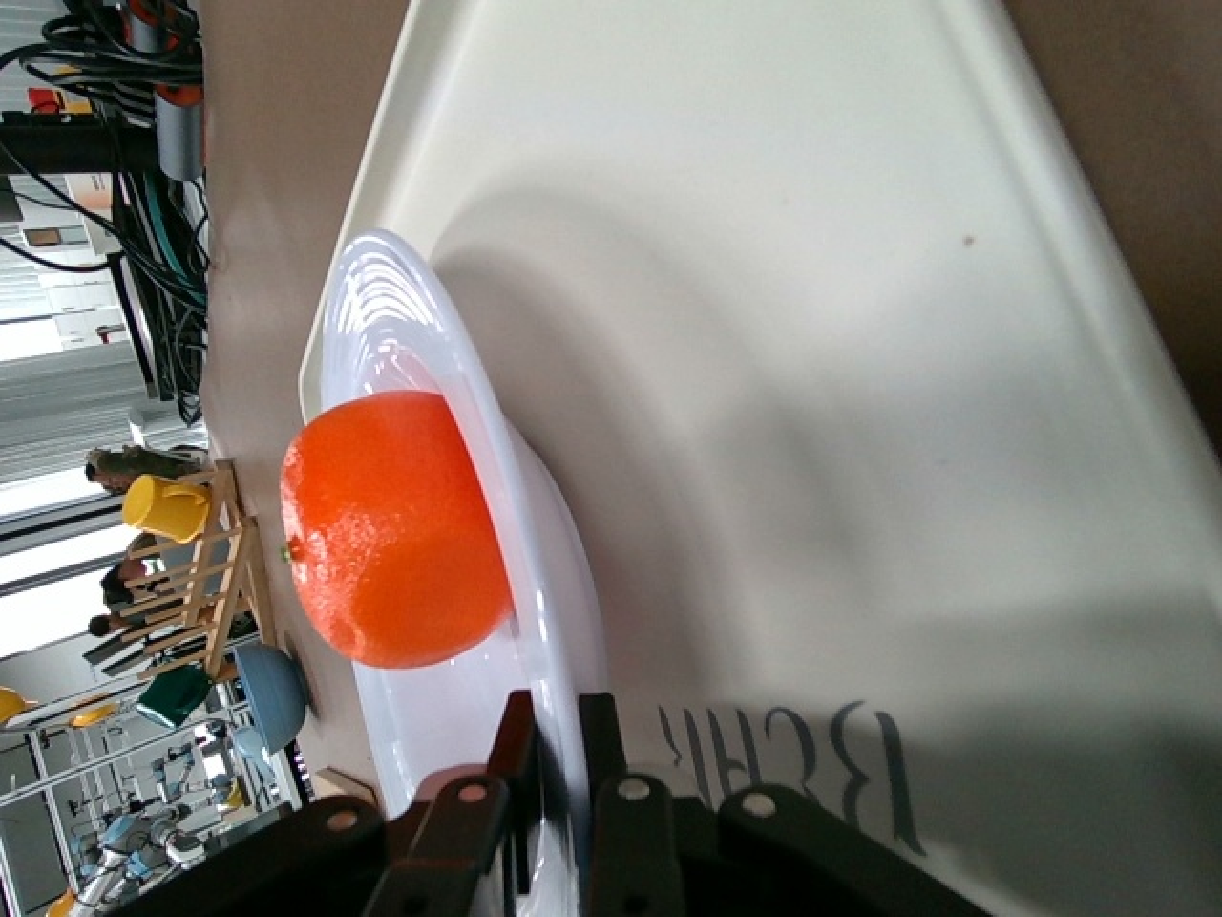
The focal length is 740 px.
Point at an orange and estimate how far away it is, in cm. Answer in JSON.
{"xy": [401, 581], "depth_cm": 16.9}
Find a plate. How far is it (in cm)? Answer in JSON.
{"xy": [392, 325], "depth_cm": 21.0}
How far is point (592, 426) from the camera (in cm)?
17.9
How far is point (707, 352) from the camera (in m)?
0.139
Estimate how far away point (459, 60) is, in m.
0.188
